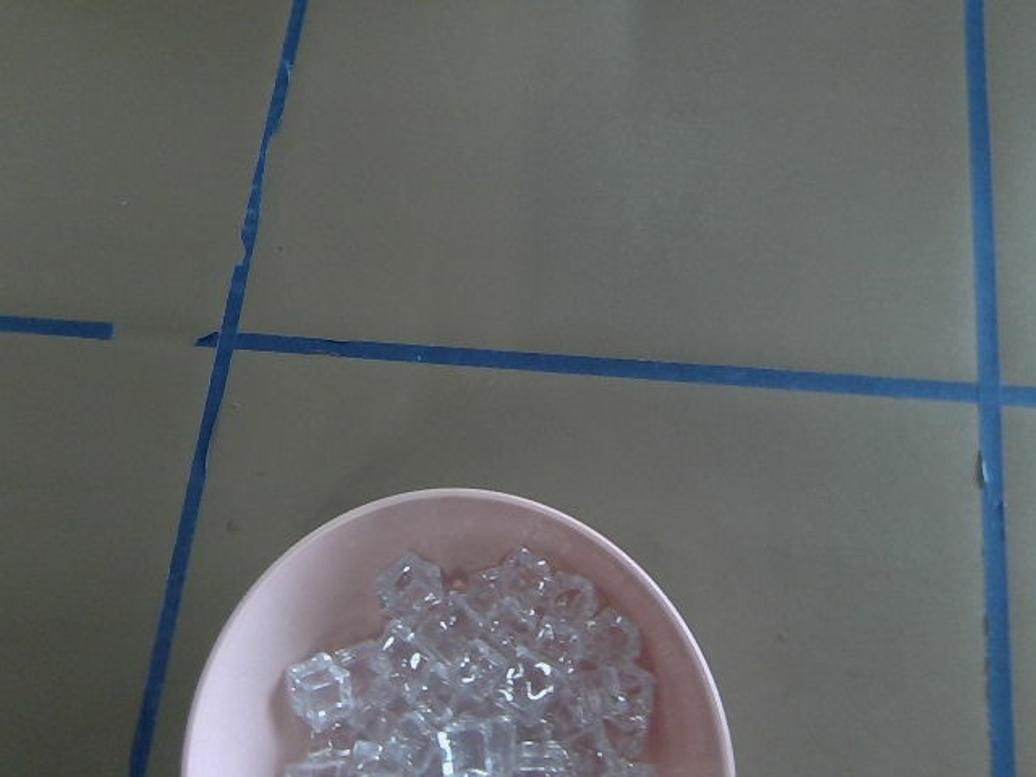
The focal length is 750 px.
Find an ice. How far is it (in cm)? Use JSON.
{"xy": [318, 683], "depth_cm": 32.9}
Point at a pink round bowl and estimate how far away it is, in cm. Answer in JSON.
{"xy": [314, 602], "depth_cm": 32.5}
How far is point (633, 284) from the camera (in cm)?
40.4
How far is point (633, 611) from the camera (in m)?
0.308
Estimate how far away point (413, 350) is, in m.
0.411
